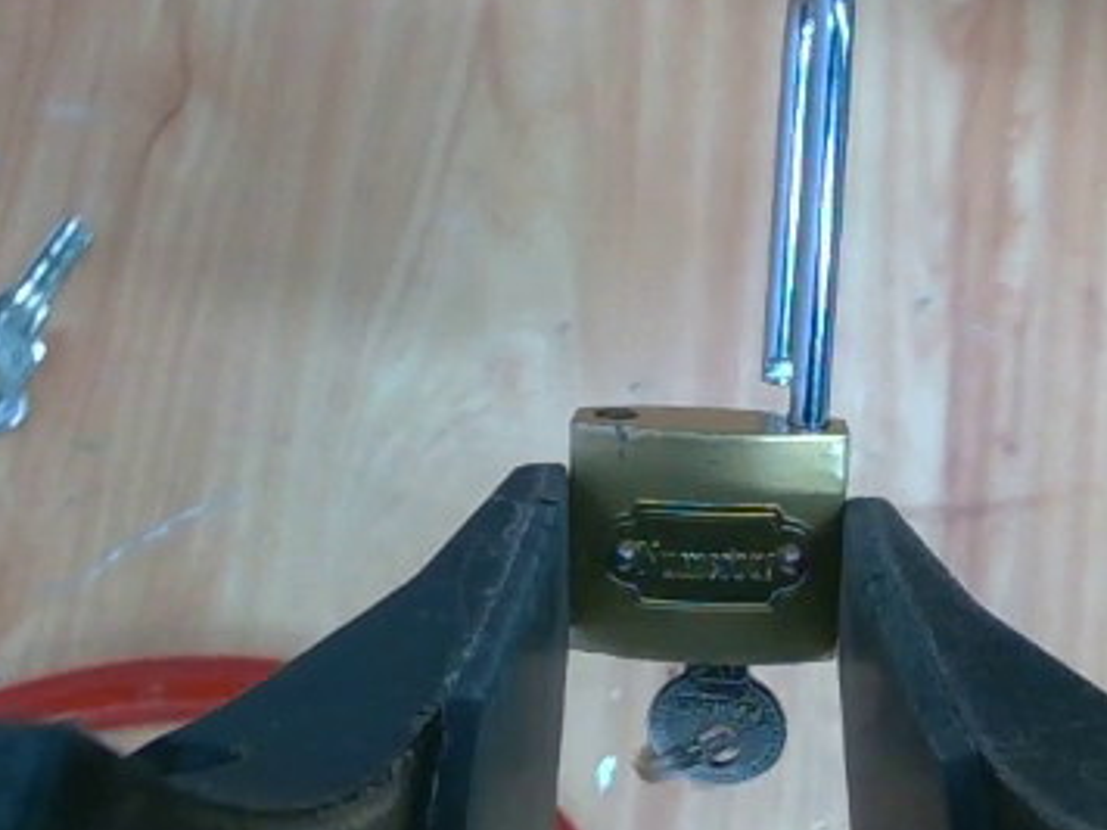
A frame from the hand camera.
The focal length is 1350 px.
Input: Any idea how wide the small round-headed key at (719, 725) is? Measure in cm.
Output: 1.6 cm
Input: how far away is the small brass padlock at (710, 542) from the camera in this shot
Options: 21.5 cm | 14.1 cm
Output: 14.1 cm
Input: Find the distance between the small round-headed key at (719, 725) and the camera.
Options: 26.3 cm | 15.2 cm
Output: 15.2 cm
